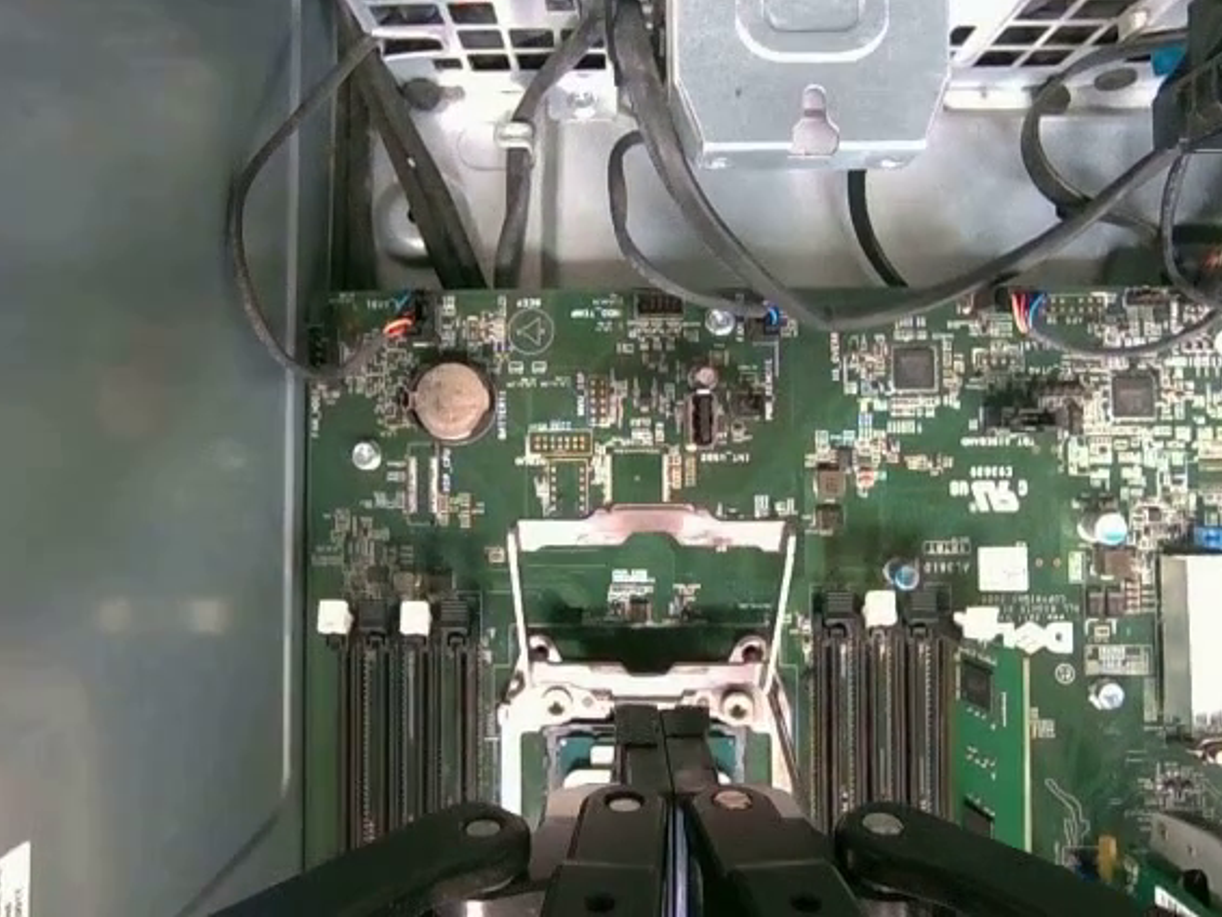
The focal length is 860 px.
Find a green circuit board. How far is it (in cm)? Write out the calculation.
Pixel: (939, 446)
Endpoints: (308, 575), (1158, 580)
Span in the image = sqrt((1158 - 308)^2 + (580 - 575)^2) = 850 px
Real span ≈ 22.5 cm
Depth = focal length * real span / span in the image = 860 * 22.5 / 850 = 22.8 cm
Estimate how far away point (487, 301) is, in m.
0.232
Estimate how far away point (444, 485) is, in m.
0.229
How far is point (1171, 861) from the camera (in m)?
0.193
